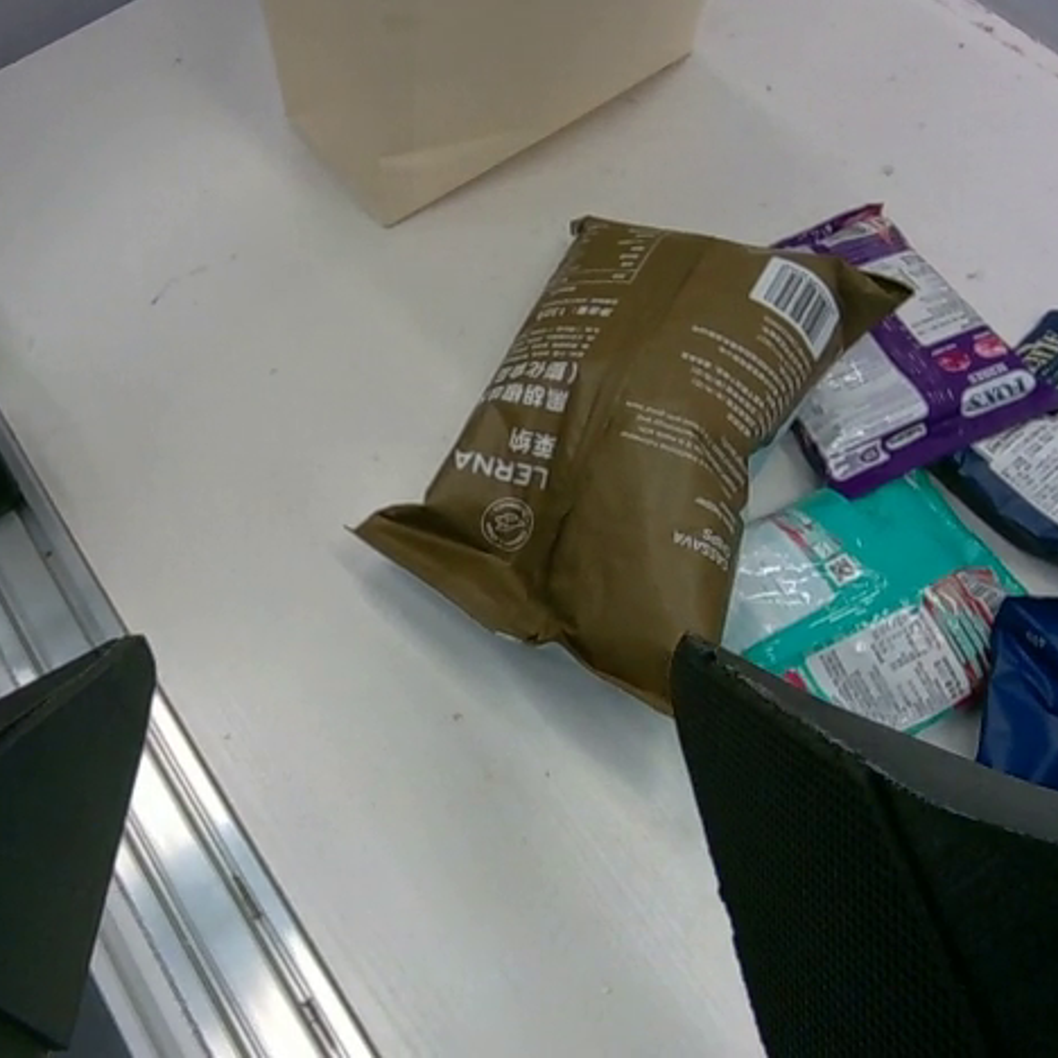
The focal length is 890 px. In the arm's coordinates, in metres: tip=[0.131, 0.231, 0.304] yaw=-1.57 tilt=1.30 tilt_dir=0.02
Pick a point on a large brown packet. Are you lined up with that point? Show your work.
Large brown packet: at (656, 460)
Going straight down, the gripper lands at: (464, 822)
Gap right in the picture ≈ 0.087 m
Gap up in the picture ≈ 0.136 m
Picture right, in the arm's axes = (cos(yaw), sin(yaw)) = (cos(-1.57), sin(-1.57)) = (0.001, -1.000)
Picture up, in the arm's axes = (-sin(yaw), cos(yaw)) = (1.000, 0.001)
Move = gap right × picture right + gap up × picture up = 0.087 × (0.001, -1.000) + 0.136 × (1.000, 0.001) = (0.136, -0.087) m
New position = tip + move = (0.131, 0.231) + (0.136, -0.087) = (0.267, 0.144) m
Length of the move = √(0.136² + (-0.087)²) = 0.161 m
Lined up (within 0.02 m)? 0.161 ≥ 0.02, so no
